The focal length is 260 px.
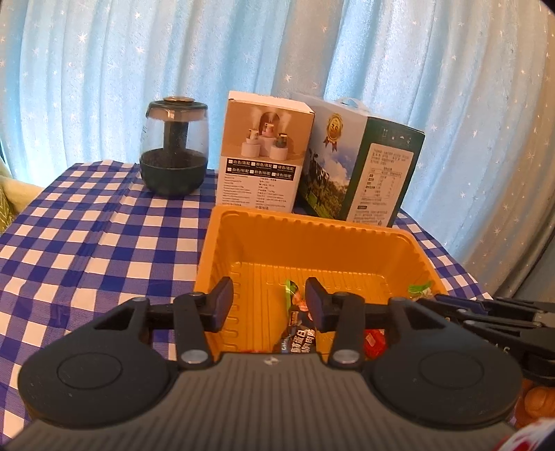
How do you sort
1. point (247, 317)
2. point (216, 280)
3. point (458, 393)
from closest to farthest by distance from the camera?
point (458, 393), point (216, 280), point (247, 317)

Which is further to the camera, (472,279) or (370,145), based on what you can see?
(472,279)

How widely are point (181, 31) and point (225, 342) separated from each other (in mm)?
687

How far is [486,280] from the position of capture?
0.863 meters

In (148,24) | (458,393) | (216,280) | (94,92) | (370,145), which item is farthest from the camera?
(94,92)

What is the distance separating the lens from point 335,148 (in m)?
0.371

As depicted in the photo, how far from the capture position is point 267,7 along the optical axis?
0.523 meters

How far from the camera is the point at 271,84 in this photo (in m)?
0.633

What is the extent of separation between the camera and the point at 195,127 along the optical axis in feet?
1.374

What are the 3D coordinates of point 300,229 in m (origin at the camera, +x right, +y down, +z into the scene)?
(0.036, 0.011, 0.305)

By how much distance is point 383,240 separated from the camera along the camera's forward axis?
322mm

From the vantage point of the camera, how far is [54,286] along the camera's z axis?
20.9cm

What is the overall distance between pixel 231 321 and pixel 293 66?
20.19 inches

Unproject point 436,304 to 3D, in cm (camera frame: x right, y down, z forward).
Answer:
(12.8, 6.6, 16.2)

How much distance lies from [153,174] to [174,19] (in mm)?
452

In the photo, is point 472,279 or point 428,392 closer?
point 428,392

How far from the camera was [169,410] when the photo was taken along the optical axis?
39mm

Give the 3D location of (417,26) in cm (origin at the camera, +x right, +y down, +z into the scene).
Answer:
(37.1, -48.9, 43.6)

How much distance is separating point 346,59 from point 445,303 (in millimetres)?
650

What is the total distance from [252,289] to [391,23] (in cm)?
68.1

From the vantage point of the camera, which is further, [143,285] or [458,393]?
[143,285]

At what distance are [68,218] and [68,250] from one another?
0.085 meters

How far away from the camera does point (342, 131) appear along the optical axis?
352 millimetres
